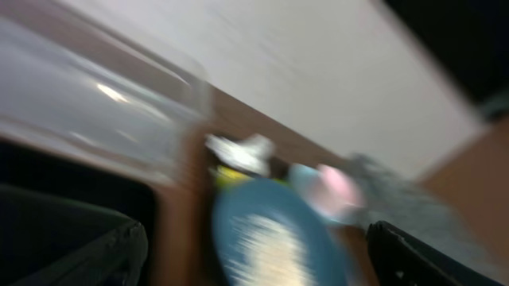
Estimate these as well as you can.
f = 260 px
The blue brush at 270,238: lateral and vertical shift needed to align the TCP?
20 mm right, 199 mm down

